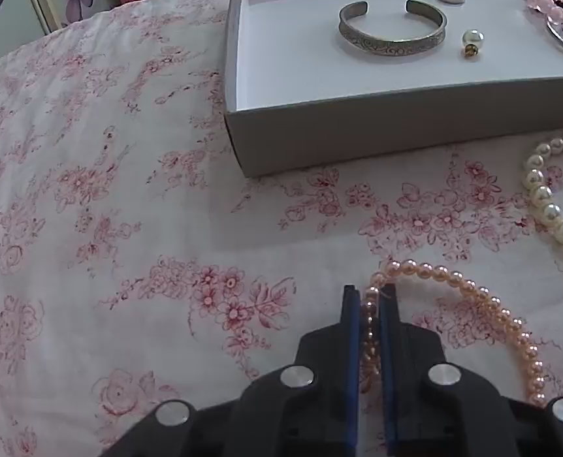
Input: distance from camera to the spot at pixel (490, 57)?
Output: 195 mm, roughly.
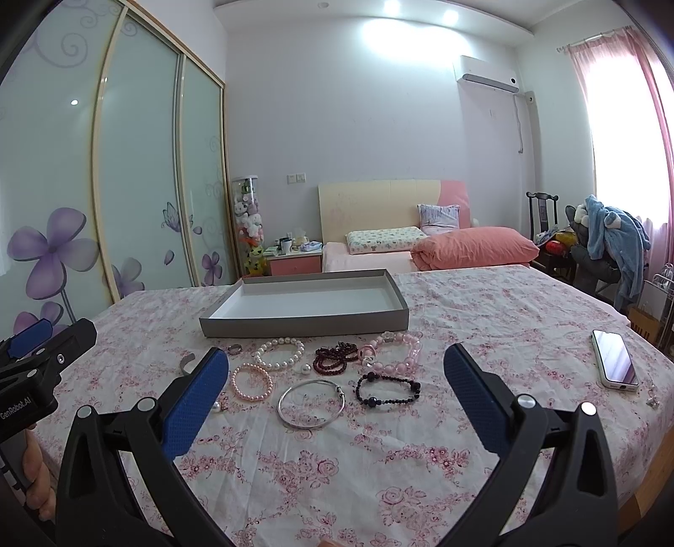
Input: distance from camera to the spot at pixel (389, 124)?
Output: 2195 mm, roughly.
